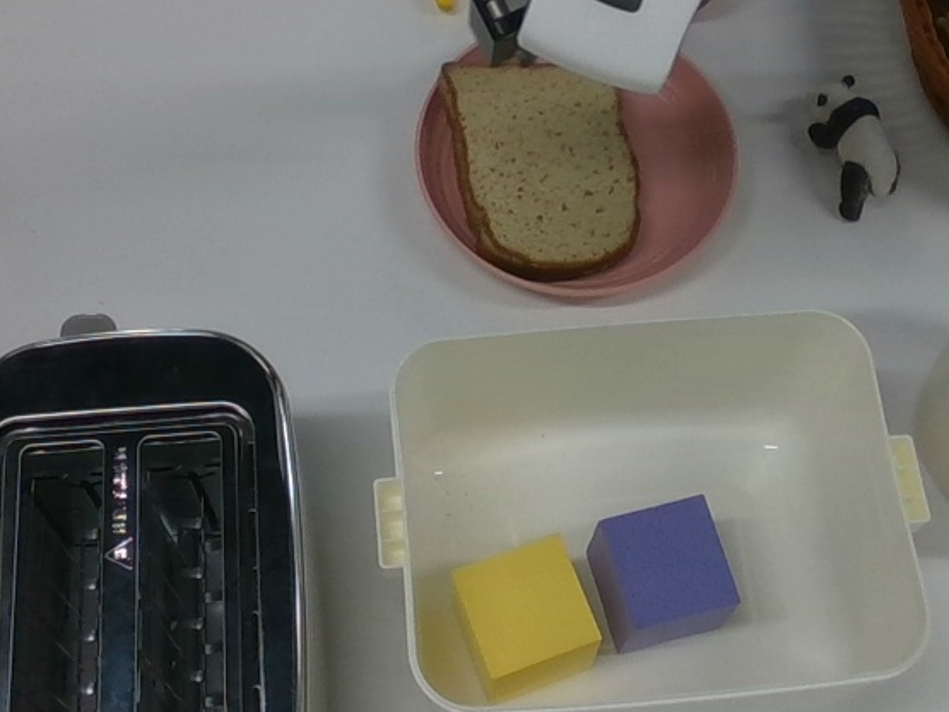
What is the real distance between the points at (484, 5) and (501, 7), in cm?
0.8
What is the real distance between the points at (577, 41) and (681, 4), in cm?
4.4
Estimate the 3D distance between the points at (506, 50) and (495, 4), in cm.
4.5
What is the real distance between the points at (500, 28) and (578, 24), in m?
0.109
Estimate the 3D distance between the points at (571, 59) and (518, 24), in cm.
10.8
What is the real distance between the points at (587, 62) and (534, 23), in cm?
2.7
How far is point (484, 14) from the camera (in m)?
0.729
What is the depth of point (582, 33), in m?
0.614
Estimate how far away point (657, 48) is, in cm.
61.6
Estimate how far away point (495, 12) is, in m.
0.717
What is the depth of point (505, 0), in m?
0.718
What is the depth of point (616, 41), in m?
0.615
